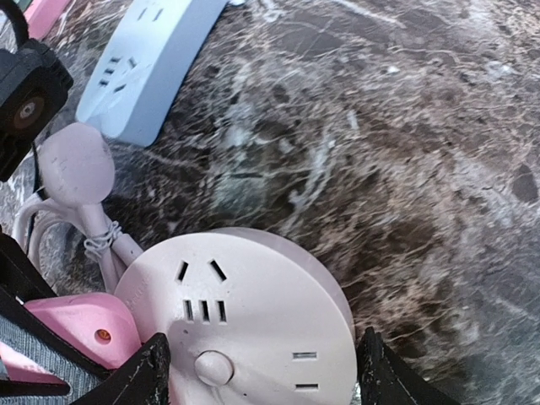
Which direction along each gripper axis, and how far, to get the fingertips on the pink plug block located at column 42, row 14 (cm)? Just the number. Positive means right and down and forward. (-21, -17, 17)
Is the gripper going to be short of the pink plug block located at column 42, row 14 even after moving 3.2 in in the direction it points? yes
